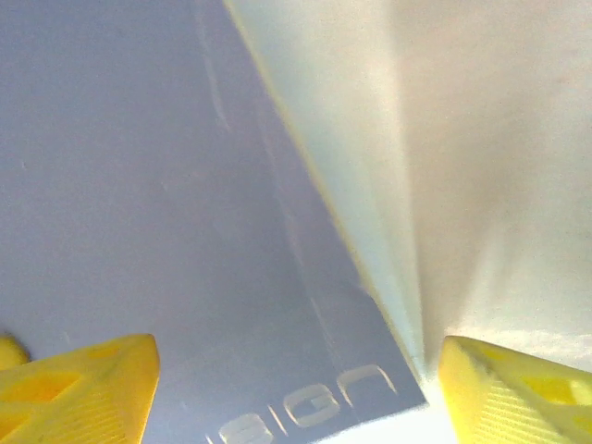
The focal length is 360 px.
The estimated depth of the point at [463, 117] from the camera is 0.105 metres.
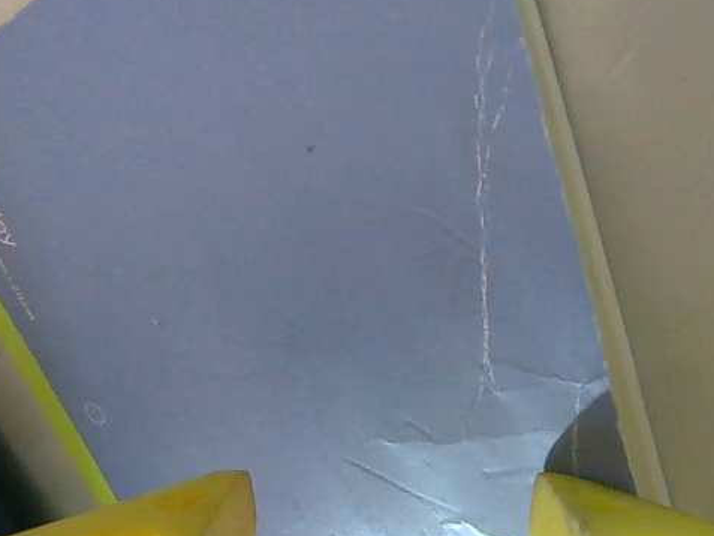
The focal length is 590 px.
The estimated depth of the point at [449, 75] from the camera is 0.075 metres.
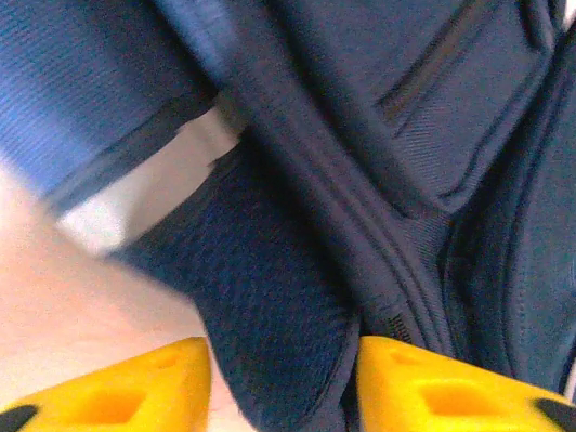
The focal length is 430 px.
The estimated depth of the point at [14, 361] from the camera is 0.117 metres.
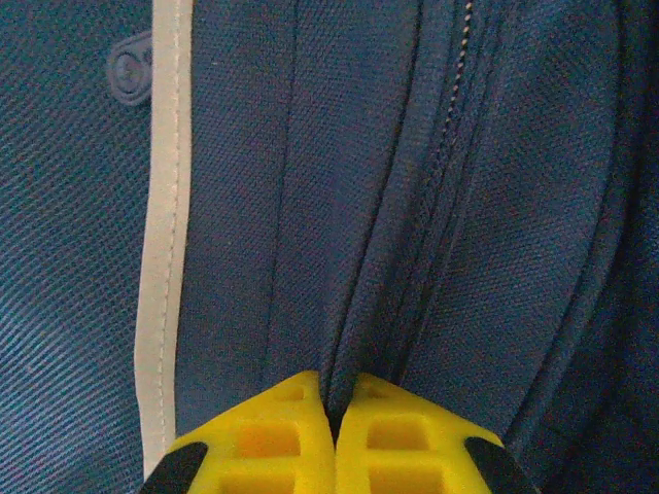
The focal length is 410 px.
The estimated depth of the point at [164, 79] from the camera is 0.086 metres.
